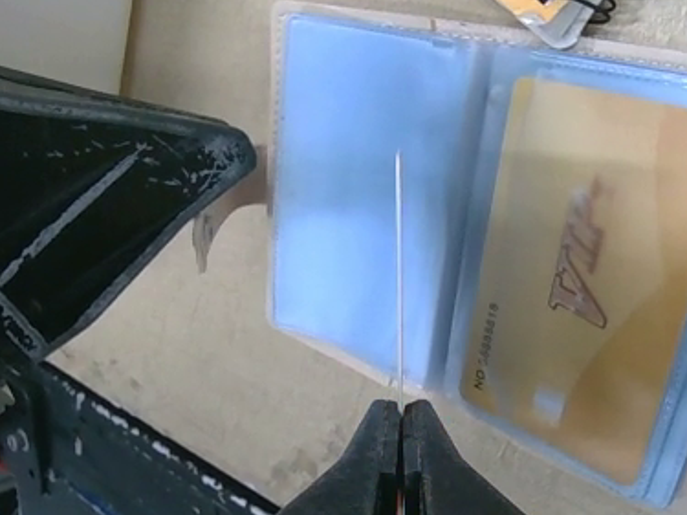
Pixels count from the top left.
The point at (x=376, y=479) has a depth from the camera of 9.7cm.
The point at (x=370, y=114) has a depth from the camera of 19.8cm.
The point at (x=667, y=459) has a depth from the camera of 15.9cm.
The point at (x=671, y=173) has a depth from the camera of 14.9cm.
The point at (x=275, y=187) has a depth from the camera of 23.0cm.
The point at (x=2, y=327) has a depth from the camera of 17.3cm.
